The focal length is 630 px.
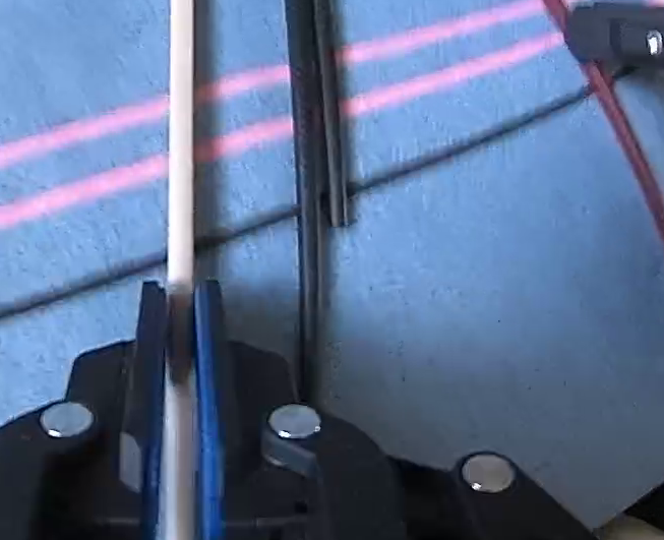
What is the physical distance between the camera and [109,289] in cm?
13.3

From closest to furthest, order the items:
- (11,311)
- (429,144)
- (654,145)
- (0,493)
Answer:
(0,493)
(11,311)
(429,144)
(654,145)

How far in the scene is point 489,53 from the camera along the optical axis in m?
0.187

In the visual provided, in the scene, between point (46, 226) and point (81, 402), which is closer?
point (81, 402)

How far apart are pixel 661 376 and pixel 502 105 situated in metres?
0.105

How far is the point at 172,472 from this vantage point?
5.00 inches

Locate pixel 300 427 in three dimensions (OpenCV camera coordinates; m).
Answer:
(-0.003, 0.021, 0.083)

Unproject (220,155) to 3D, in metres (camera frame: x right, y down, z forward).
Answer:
(-0.027, -0.028, 0.149)

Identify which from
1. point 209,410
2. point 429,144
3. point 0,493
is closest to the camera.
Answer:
point 0,493

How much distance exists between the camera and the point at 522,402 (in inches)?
6.51

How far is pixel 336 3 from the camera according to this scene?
17.1cm

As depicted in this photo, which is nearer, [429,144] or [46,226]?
[46,226]

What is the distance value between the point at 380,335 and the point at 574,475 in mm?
77

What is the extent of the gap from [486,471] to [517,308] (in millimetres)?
97

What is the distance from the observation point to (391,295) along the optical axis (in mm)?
157

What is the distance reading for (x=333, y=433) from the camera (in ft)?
0.272

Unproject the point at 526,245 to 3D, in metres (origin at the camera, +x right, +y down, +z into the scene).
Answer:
(0.057, -0.005, 0.176)

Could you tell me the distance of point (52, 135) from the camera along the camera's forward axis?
0.134 m

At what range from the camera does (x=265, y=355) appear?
10.4 centimetres

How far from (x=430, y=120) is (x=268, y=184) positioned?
53 mm

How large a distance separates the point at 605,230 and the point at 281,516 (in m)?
0.153

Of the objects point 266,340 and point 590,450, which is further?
point 590,450

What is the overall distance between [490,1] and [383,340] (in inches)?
4.68
